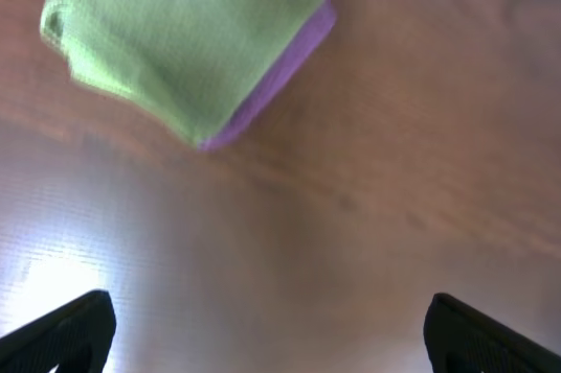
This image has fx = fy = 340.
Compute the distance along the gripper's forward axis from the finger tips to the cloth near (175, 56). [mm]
144 millimetres along the approach axis.

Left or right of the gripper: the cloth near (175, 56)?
Pretty sure it's left.

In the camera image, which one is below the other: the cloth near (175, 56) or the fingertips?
The fingertips appear below the cloth near (175, 56) in the camera image.

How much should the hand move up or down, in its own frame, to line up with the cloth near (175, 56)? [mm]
Move the gripper 54 millimetres up.

